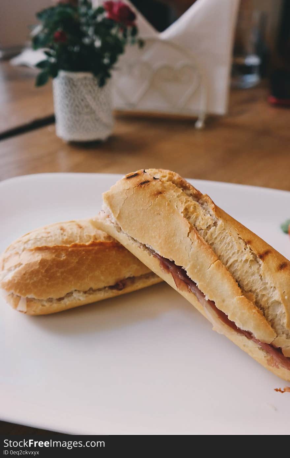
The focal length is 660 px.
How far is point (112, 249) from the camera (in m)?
0.543
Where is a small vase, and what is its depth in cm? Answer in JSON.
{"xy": [82, 106], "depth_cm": 81.4}
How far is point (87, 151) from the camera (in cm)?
83.8
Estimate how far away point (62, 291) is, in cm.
52.4
